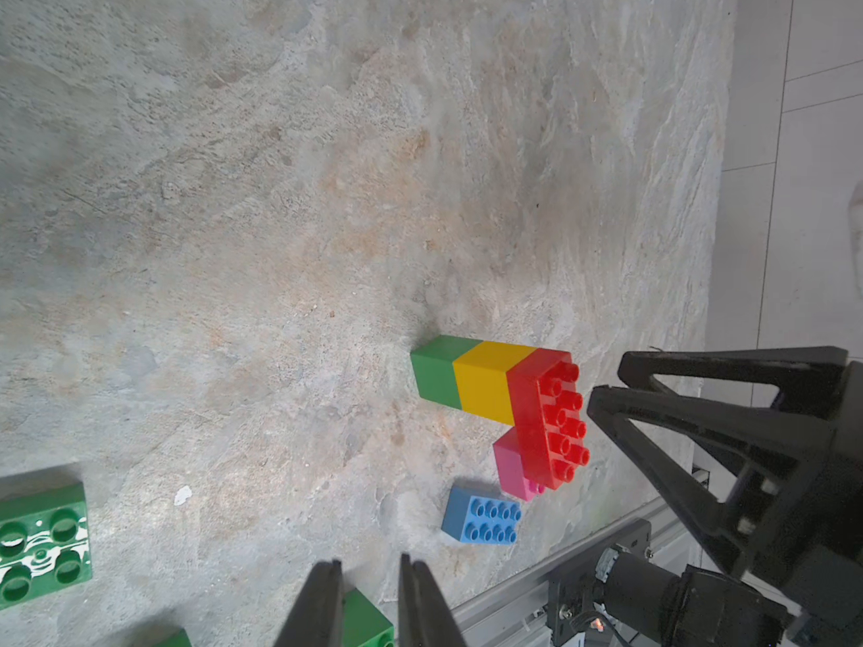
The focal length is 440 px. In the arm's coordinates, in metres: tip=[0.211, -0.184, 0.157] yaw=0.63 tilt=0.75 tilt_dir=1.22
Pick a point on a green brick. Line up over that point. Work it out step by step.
Green brick: at (37, 550)
Going straight down, the gripper lands at: (186, 421)
Gap right in the picture ≈ -0.059 m
Gap up in the picture ≈ -0.034 m
Picture right, in the arm's axes = (cos(yaw), sin(yaw)) = (cos(0.63), sin(0.63)) = (0.808, 0.589)
Picture up, in the arm's axes = (-sin(yaw), cos(yaw)) = (-0.589, 0.808)
Move = gap right · picture right + gap up · picture up = -0.059 · (0.808, 0.589) + (-0.034) · (-0.589, 0.808) = (-0.028, -0.062) m
New position = tip + move = (0.211, -0.184) + (-0.028, -0.062) = (0.183, -0.246) m
Length of the move = √((-0.028)² + (-0.062)²) = 0.068 m
Already lined up (within 0.02 m)? 0.068 ≥ 0.02, so no
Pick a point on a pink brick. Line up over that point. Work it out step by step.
Pink brick: at (502, 448)
Going straight down, the gripper lands at: (186, 421)
Gap right in the picture ≈ 0.166 m
Gap up in the picture ≈ -0.033 m
Picture right, in the arm's axes = (cos(yaw), sin(yaw)) = (cos(0.63), sin(0.63)) = (0.808, 0.589)
Picture up, in the arm's axes = (-sin(yaw), cos(yaw)) = (-0.589, 0.808)
Move = gap right · picture right + gap up · picture up = 0.166 · (0.808, 0.589) + (-0.033) · (-0.589, 0.808) = (0.154, 0.071) m
New position = tip + move = (0.211, -0.184) + (0.154, 0.071) = (0.365, -0.113) m
Length of the move = √(0.154² + 0.071²) = 0.170 m
Already lined up (within 0.02 m)? 0.170 ≥ 0.02, so no
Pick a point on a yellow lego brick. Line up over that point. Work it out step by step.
Yellow lego brick: at (480, 369)
Going straight down, the gripper lands at: (186, 421)
Gap right in the picture ≈ 0.144 m
Gap up in the picture ≈ 0.015 m
Picture right, in the arm's axes = (cos(yaw), sin(yaw)) = (cos(0.63), sin(0.63)) = (0.808, 0.589)
Picture up, in the arm's axes = (-sin(yaw), cos(yaw)) = (-0.589, 0.808)
Move = gap right · picture right + gap up · picture up = 0.144 · (0.808, 0.589) + 0.015 · (-0.589, 0.808) = (0.108, 0.097) m
New position = tip + move = (0.211, -0.184) + (0.108, 0.097) = (0.319, -0.087) m
Length of the move = √(0.108² + 0.097²) = 0.145 m
Already lined up (within 0.02 m)? 0.145 ≥ 0.02, so no
